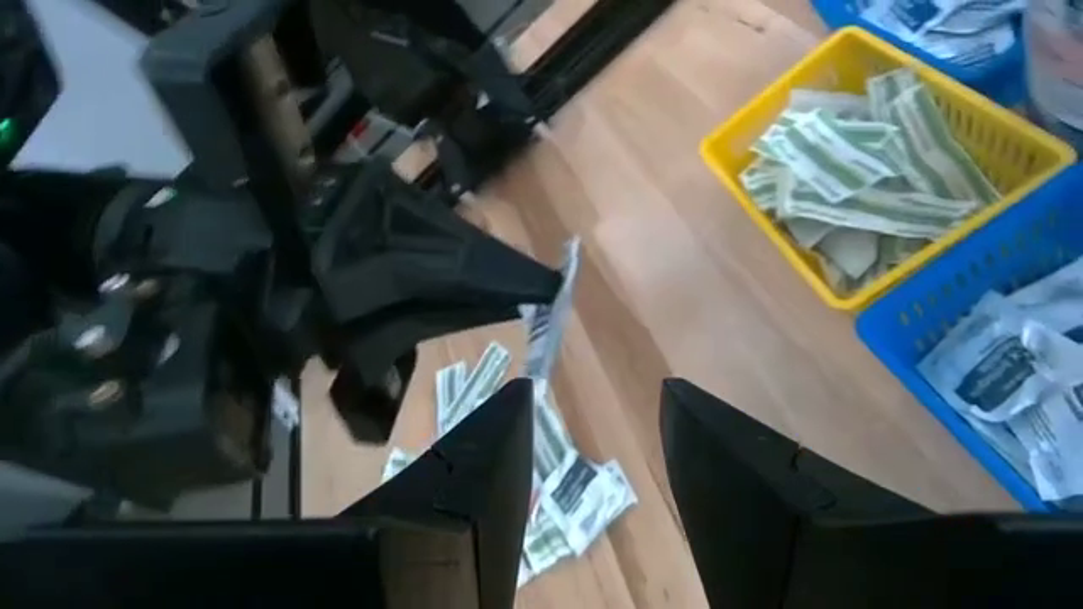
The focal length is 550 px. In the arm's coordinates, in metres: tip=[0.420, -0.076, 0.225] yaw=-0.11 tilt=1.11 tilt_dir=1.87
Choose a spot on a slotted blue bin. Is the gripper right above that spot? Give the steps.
Slotted blue bin: pixel (1028, 242)
Going straight down, the gripper lands at: (874, 558)
Error right in the image ≈ 0.107 m
Error up in the image ≈ 0.113 m
Image right, in the arm's axes = (cos(yaw), sin(yaw)) = (cos(-0.11), sin(-0.11)) = (0.994, -0.110)
Image up, in the arm's axes = (-sin(yaw), cos(yaw)) = (0.110, 0.994)
Move = error right × image right + error up × image up = 0.107 × (0.994, -0.110) + 0.113 × (0.110, 0.994) = (0.119, 0.101) m
Target = tip + move = (0.420, -0.076) + (0.119, 0.101) = (0.539, 0.025) m
Distance to move = √(0.119² + 0.101²) = 0.156 m
Lined up (within 0.02 m)? 0.156 ≥ 0.02, so no
